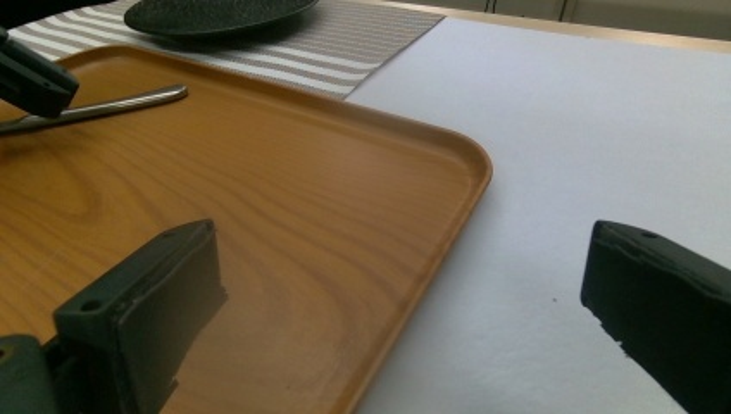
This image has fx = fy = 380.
### What depth does the camera see the point at (156, 152) at?
(a) 150 mm
(b) 96 mm
(c) 360 mm
(d) 232 mm
d

### Depth estimate for the point at (328, 114), please.
(a) 173 mm
(b) 250 mm
b

### camera to the point at (533, 240) distance pls
(a) 605 mm
(b) 327 mm
(c) 176 mm
c

